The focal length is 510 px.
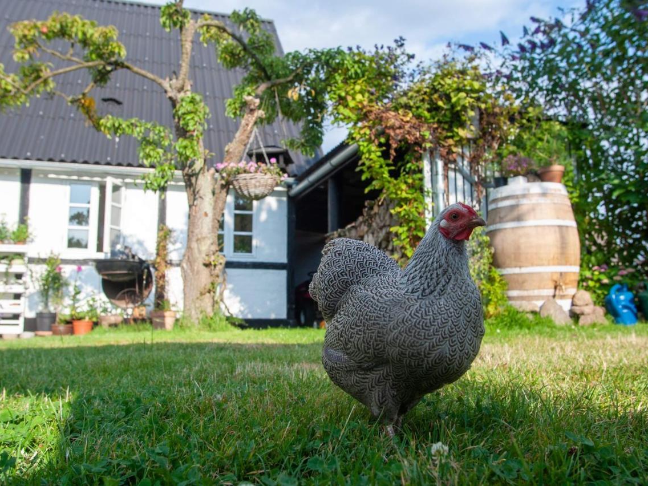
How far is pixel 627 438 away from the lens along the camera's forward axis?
1884mm

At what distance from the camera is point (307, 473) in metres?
1.68

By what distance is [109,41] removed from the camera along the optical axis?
8023 mm

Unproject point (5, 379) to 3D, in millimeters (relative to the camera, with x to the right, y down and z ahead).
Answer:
(-2105, 904, 3295)

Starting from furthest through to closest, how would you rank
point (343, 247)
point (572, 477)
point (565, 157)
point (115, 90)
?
1. point (115, 90)
2. point (565, 157)
3. point (343, 247)
4. point (572, 477)

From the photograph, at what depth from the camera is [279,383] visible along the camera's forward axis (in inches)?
115

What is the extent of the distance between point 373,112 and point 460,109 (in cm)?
117

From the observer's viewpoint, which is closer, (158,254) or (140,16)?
(158,254)

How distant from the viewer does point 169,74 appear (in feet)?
43.3

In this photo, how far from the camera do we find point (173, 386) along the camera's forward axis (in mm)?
2898

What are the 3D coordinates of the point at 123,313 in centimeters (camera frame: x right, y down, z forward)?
(-401, 141, 1002)

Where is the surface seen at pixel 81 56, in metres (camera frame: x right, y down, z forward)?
(-6.54, -5.03, 13.47)

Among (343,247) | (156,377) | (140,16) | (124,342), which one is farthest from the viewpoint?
(140,16)

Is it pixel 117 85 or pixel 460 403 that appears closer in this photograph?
pixel 460 403

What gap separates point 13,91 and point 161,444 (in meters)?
7.98

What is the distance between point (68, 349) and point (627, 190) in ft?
24.1

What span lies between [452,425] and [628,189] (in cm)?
628

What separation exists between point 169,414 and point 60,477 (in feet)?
2.45

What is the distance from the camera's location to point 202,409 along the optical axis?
233cm

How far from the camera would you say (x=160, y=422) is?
2124mm

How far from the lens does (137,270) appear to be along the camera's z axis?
919 cm

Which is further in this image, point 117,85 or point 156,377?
point 117,85

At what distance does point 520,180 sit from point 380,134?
1974 millimetres
